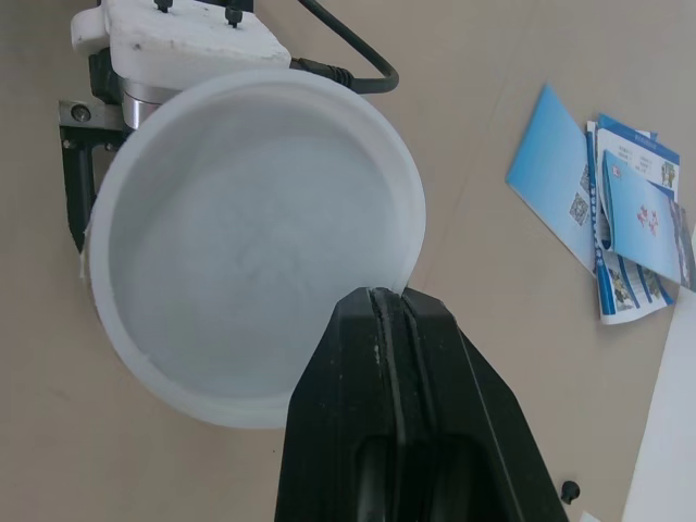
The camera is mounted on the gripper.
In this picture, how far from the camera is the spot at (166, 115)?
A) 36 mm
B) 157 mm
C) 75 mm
C
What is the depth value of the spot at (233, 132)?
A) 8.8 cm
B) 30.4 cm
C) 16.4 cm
A
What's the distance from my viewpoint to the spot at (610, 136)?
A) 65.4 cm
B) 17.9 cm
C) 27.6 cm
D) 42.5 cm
D
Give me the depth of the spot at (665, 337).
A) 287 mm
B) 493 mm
B
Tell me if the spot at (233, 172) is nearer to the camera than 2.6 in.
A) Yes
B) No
B
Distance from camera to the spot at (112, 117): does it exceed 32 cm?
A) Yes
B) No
B
